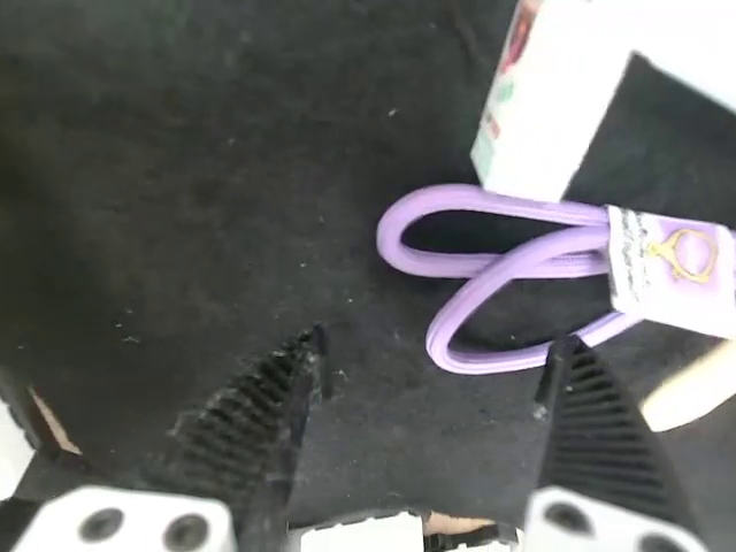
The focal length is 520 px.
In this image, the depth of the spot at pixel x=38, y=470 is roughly 20.7 centimetres.
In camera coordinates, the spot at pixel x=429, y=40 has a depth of 10.3 centimetres.
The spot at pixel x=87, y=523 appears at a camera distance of 7.1 centimetres.
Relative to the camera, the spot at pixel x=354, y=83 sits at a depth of 10.9 centimetres.
